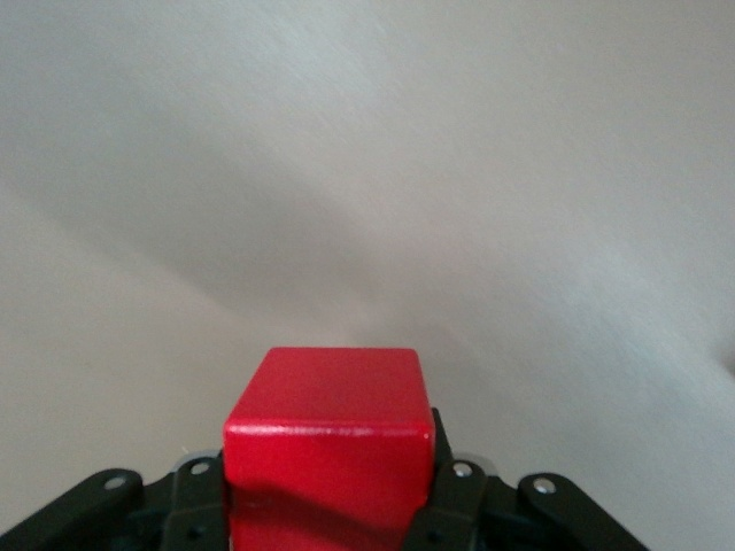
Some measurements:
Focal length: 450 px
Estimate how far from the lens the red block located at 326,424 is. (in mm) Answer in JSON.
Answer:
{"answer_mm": 104}
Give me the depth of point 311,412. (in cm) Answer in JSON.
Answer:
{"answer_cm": 10.8}
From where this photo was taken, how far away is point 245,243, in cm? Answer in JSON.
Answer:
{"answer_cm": 24.1}
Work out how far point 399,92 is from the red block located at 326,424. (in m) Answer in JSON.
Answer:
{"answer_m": 0.169}
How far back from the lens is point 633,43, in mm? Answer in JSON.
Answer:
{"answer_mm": 201}
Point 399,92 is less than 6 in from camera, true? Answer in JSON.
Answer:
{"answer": false}
